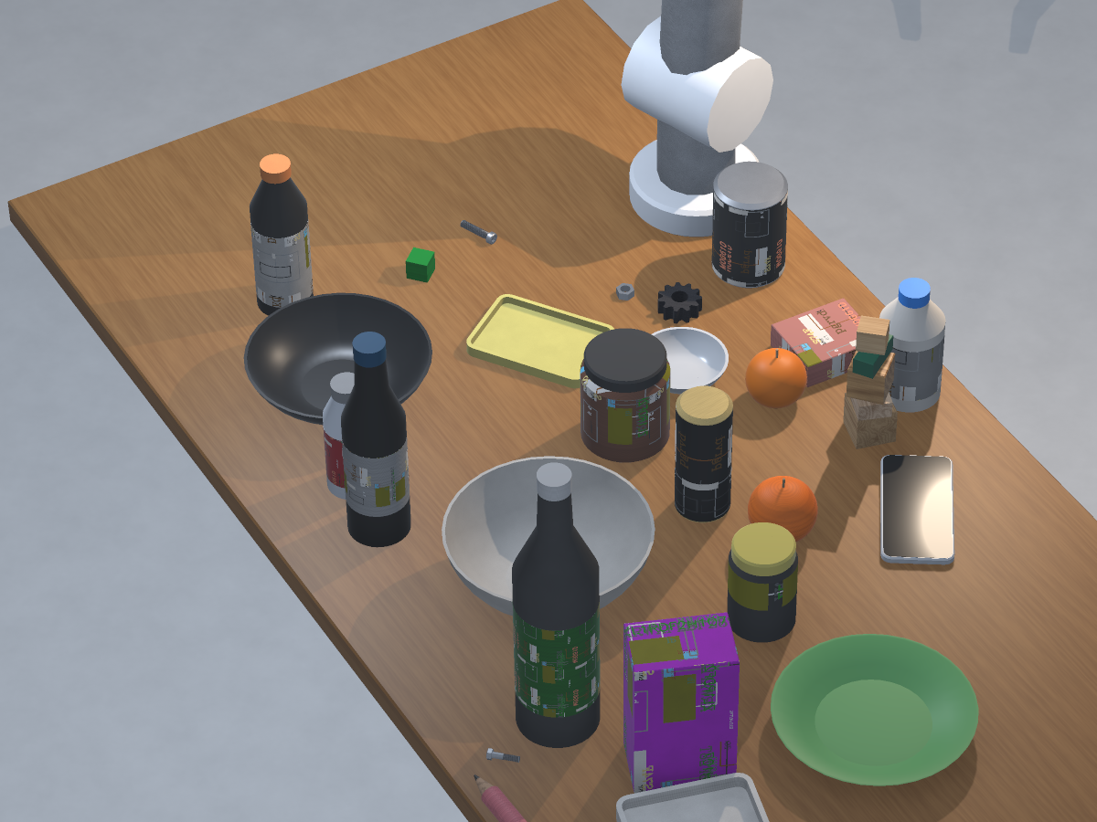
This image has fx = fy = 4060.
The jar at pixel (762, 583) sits 3.65 m from the camera.
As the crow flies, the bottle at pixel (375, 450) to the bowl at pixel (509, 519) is 0.16 m.
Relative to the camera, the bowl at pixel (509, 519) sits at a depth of 3.80 m.
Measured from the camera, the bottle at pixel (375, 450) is 3.72 m away.
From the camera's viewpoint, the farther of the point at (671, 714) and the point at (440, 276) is the point at (440, 276).
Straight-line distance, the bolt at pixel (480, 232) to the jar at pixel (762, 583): 0.64 m.
